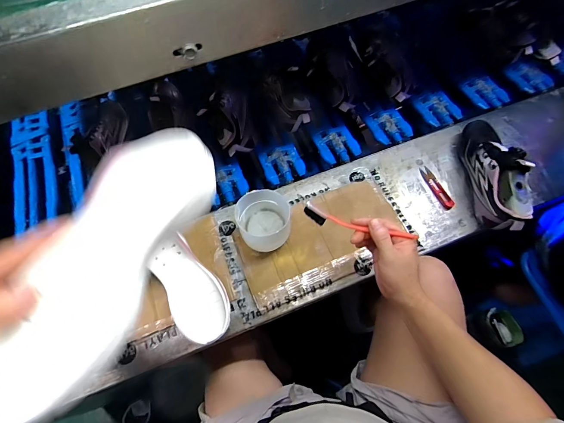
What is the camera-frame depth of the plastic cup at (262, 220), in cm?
55.1
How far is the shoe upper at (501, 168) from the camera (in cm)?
58.1
